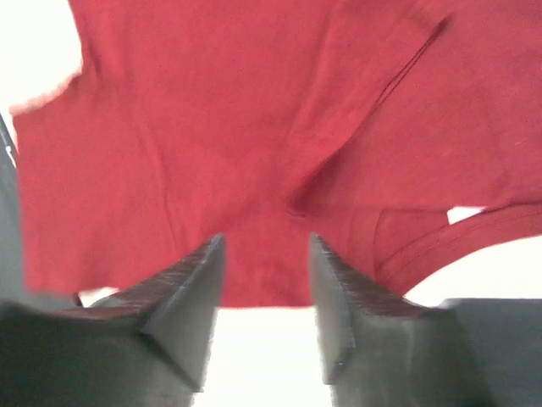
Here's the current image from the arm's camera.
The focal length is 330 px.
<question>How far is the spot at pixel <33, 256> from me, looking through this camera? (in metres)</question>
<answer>Approximately 0.325 metres</answer>
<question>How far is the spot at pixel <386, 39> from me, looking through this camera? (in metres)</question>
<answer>Approximately 0.230 metres</answer>
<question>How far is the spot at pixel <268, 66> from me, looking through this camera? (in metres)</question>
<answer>Approximately 0.254 metres</answer>
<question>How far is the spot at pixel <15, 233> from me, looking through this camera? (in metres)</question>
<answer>Approximately 0.330 metres</answer>
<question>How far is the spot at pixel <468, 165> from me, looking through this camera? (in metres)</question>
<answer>Approximately 0.224 metres</answer>
